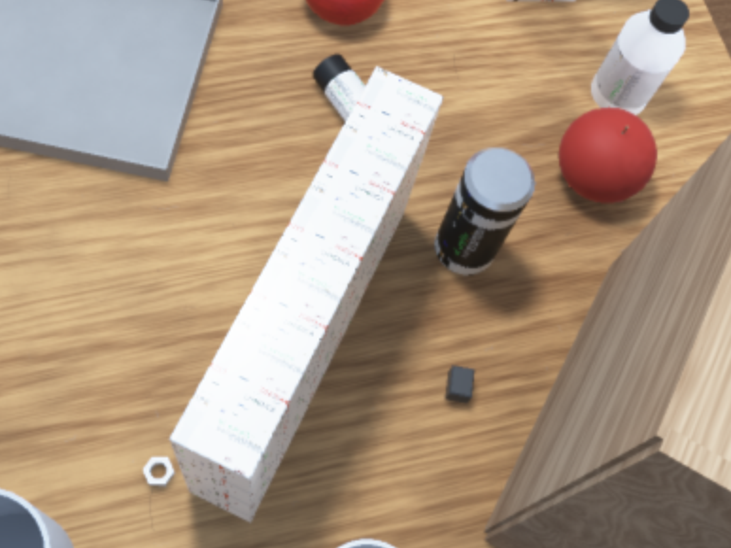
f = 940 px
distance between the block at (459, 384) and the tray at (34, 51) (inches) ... 18.6
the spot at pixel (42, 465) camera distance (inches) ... 27.7
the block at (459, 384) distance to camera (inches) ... 29.1
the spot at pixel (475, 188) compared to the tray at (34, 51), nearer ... spot at pixel (475, 188)
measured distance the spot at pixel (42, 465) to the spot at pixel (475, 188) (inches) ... 14.9
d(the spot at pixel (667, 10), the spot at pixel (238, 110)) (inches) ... 14.8
